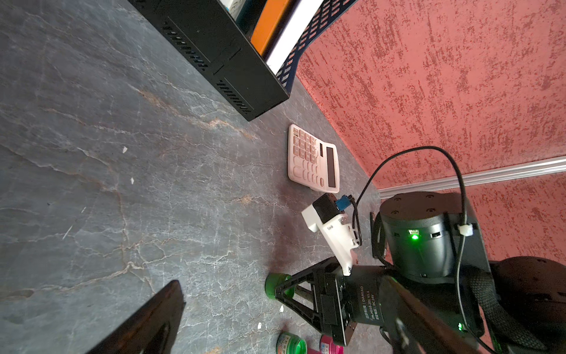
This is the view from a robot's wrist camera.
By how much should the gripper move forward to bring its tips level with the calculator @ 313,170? 325 mm or so.
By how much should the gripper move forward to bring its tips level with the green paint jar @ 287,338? 93 mm or so.
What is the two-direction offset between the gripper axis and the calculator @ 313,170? In gripper coordinates, pointing the fingers straight at the calculator @ 313,170 calls for a shift of 70 mm right and 97 mm down.
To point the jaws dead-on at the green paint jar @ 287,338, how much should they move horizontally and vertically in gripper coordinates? The gripper should go 10 mm right and 236 mm down.
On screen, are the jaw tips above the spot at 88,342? Yes.
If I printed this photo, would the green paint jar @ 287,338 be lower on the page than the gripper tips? Yes.
